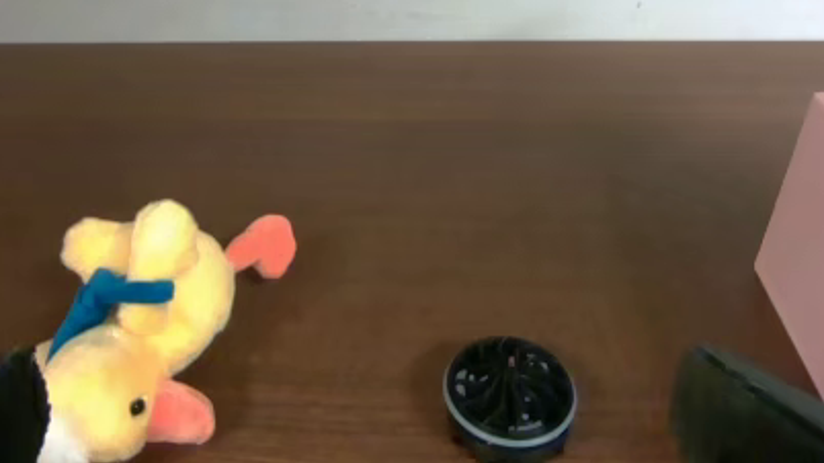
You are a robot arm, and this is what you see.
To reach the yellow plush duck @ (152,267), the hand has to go left.
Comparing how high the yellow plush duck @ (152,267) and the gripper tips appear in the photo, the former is higher.
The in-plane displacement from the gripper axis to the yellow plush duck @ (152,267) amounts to 8.8 cm to the left and 9.4 cm down.
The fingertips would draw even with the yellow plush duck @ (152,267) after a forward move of 15.6 cm.
